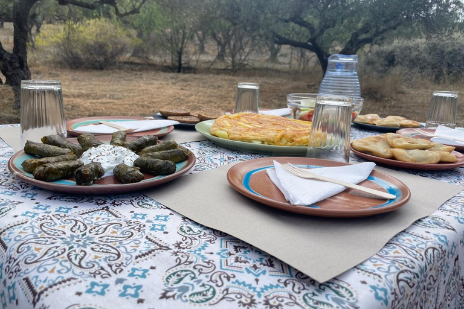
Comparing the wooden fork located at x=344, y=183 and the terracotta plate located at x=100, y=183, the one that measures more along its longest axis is the terracotta plate.
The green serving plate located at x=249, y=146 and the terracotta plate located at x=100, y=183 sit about 330 millimeters from each other.
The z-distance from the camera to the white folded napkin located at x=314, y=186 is 680 millimeters.
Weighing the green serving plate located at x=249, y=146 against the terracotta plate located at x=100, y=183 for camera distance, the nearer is the terracotta plate.
